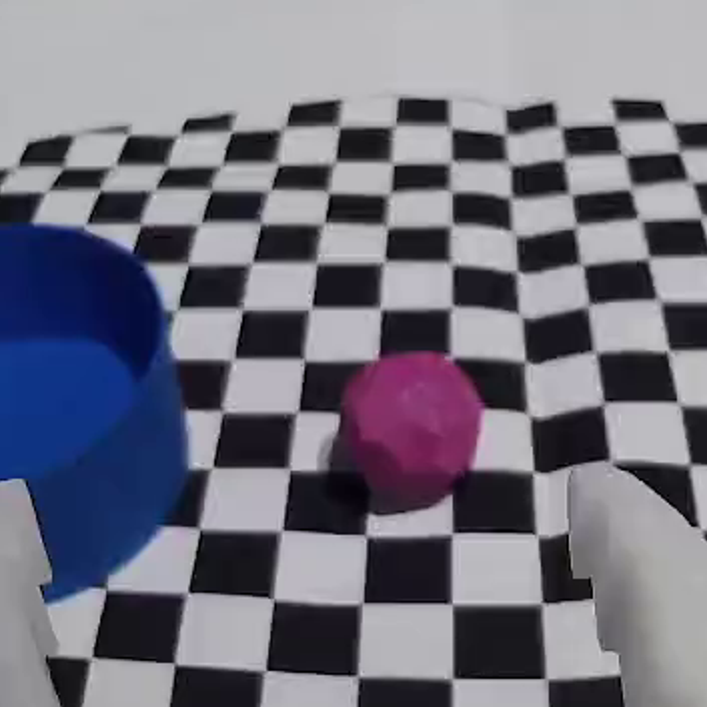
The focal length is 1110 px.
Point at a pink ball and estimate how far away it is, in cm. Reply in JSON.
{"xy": [411, 409], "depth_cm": 24.3}
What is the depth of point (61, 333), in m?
0.300
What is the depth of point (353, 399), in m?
0.248
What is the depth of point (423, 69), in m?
0.422
